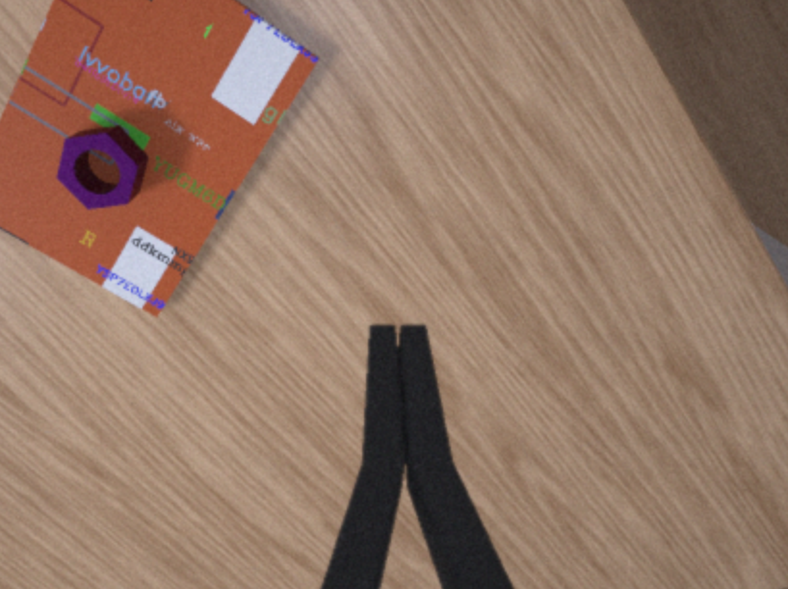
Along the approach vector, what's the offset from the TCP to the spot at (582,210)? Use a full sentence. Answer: In the pointing direction, the distance still to close between the jaws and the spot at (582,210) is 212 millimeters.
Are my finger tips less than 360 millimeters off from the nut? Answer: Yes.
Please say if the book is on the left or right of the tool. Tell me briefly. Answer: The book is positioned to the gripper's left.
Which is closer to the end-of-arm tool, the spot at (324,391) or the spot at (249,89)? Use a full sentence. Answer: Comparing the spot at (324,391) with the spot at (249,89), the fingertips are nearer to the spot at (249,89).
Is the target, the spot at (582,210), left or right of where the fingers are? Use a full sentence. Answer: With the gripper as reference, the spot at (582,210) sits to the right.
